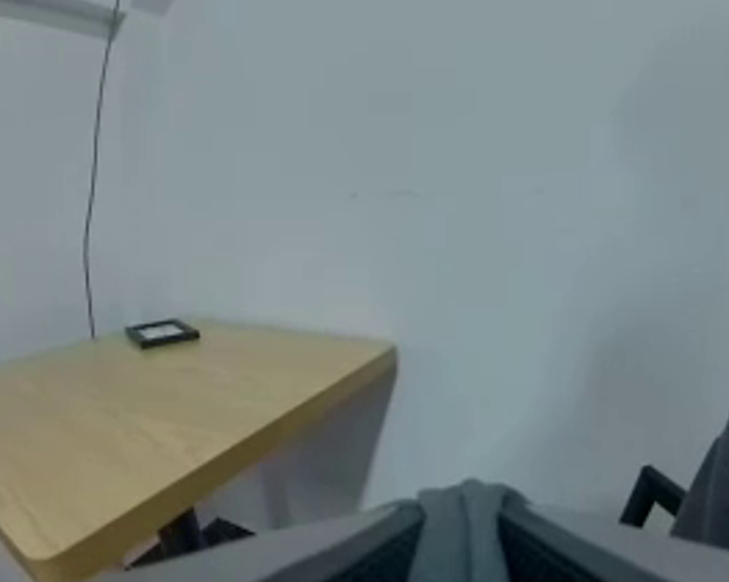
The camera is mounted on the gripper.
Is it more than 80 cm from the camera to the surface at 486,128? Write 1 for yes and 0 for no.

0

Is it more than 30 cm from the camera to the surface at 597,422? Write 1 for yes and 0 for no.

1

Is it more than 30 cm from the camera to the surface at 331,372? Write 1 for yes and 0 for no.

1

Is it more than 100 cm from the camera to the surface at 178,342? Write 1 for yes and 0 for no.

0

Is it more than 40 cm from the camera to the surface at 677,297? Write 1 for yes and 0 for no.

1

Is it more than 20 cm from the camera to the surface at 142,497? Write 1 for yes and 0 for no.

1

